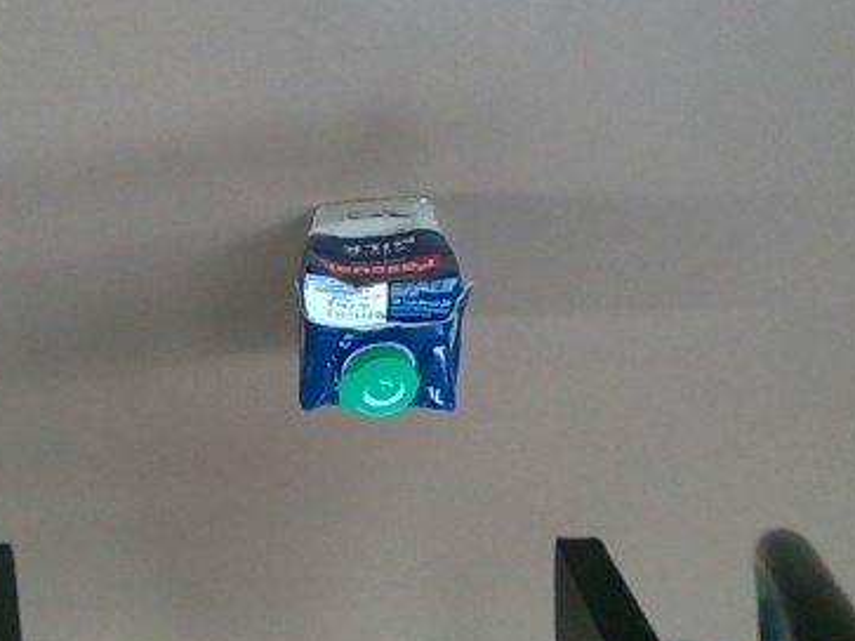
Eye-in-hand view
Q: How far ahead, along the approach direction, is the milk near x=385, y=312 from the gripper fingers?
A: Roughly 22.5 centimeters
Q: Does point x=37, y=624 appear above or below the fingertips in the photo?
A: Below
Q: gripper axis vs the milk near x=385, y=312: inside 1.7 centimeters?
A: No
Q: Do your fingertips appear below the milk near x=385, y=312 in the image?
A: Yes
